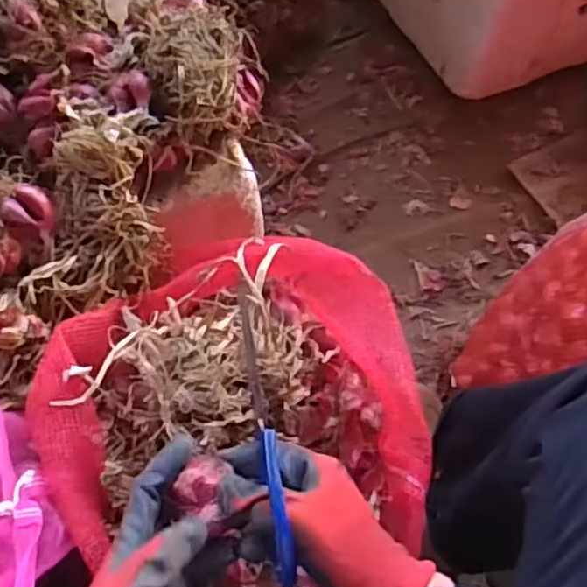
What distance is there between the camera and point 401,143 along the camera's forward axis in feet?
3.860

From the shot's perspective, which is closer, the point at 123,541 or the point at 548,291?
the point at 123,541

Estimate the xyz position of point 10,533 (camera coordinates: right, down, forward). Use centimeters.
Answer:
(-19.4, 16.2, 45.9)

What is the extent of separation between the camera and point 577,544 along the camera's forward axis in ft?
1.469

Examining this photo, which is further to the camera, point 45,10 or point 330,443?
point 45,10

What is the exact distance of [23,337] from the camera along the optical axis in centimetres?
57.7

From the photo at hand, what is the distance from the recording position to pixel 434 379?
951 mm

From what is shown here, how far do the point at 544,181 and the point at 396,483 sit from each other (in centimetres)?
76.3

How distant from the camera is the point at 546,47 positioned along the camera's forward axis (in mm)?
1115

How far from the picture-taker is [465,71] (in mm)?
1130

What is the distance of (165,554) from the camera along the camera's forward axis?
15.93 inches

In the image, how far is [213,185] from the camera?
2.351ft

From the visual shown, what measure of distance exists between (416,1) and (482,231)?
44.1 cm

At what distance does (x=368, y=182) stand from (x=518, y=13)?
349 mm

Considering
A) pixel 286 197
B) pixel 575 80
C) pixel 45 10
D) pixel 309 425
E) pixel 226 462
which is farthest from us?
pixel 575 80

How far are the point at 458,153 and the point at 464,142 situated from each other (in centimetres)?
3.0

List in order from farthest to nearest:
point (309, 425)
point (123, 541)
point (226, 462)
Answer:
point (309, 425) → point (226, 462) → point (123, 541)

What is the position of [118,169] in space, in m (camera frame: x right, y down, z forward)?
(-0.164, -0.117, 0.602)

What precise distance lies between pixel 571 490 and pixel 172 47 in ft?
1.721

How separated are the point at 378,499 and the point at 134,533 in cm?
22.0

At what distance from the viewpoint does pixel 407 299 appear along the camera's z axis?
3.337 ft

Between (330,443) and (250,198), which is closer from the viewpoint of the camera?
(330,443)

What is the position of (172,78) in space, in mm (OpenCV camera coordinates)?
(-122, -219, 645)
